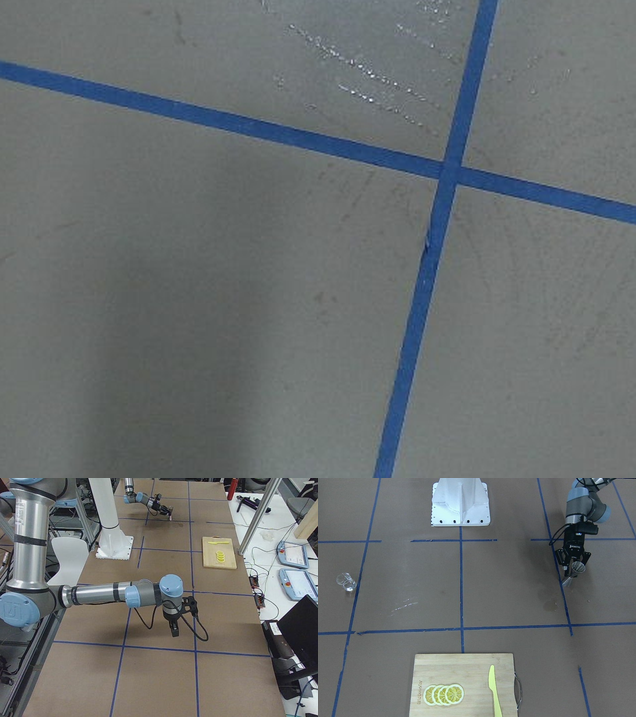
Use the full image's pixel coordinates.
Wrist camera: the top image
<question>In the actual world, the tape cross seen at (443, 174) is how far from the spot at (65, 131)? In millimeters, please.</question>
<answer>217</answer>
<question>How long would a straight line from the spot at (85, 391) to the spot at (325, 73) be? In millimeters, please.</question>
<answer>225</answer>
<question>If I'm looking through this camera, how far away is the tape cross seen at (443, 174)? In millimeters, please.</question>
<answer>367</answer>
<question>Depth reading at the spot at (80, 3)? In millimeters, please.</question>
<answer>366</answer>
